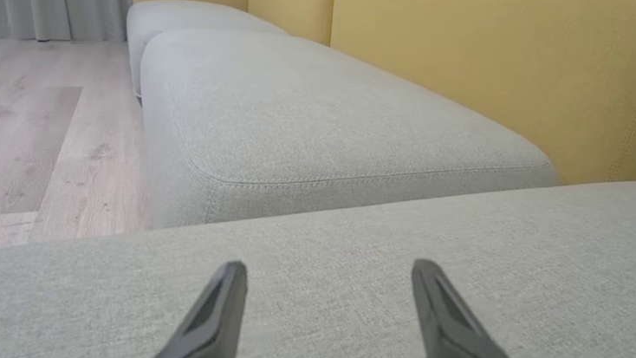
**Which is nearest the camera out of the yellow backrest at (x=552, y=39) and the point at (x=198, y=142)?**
The point at (x=198, y=142).

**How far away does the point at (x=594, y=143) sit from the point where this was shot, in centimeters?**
64.1 cm.

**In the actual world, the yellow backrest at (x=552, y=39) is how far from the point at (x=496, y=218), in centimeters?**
51.1 cm.

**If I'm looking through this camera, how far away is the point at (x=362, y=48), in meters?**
1.320 m.

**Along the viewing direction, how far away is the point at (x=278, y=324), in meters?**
0.190 m.

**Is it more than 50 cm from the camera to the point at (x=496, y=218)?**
No.

